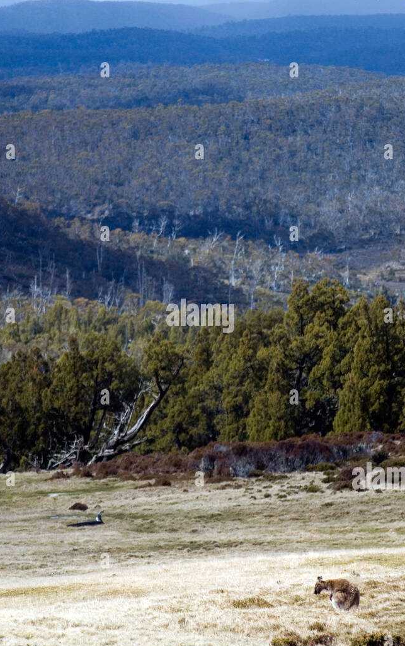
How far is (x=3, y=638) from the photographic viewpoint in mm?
13982

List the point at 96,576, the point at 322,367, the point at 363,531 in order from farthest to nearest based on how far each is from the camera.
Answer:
the point at 322,367 > the point at 363,531 > the point at 96,576

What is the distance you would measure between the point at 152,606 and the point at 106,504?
20473mm

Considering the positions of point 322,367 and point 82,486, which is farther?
point 322,367

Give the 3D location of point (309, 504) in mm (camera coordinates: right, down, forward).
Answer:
(3739, 6357, 33306)

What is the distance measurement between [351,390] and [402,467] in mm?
12295

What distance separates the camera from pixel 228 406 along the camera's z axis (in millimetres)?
53876

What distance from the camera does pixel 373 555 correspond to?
867 inches

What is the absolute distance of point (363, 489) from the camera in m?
34.6

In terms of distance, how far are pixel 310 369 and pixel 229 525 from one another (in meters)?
23.9

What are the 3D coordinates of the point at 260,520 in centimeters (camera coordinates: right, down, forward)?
(191, 651, 3139)

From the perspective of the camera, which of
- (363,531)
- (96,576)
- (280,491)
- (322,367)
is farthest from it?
(322,367)

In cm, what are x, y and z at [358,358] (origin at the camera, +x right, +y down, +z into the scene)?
(800, 181, 4905)

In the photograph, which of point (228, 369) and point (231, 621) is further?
point (228, 369)

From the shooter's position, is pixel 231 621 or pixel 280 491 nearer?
pixel 231 621

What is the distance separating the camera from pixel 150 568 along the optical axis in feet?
73.3

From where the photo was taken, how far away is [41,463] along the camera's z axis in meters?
55.1

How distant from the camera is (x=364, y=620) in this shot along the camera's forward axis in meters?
14.6

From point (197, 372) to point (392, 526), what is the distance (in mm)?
30747

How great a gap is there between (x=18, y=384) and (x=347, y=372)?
19164 mm

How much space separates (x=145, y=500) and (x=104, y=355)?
796 inches

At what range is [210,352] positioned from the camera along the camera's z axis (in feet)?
197

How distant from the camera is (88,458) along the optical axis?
179ft
